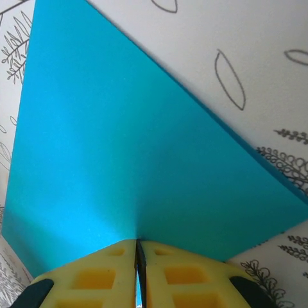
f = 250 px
(1) What is the true 3D distance from pixel [13, 28] to the sheet at [124, 160]? Measure in inches.
Solution: 2.5 inches.
(2) What is the depth value of pixel [160, 10]? Measure in inches.
Solution: 2.2 inches.
(3) Depth of pixel [4, 274] minus depth of pixel [13, 28]? Measure in inches.
Solution: 5.6 inches.
(4) What is the distance between the camera and the sheet at [124, 160]? Measure in inches.
Solution: 3.2 inches.
(5) Am I right that pixel [137, 57] is closer to the camera than pixel [2, 174], or not?
Solution: Yes.
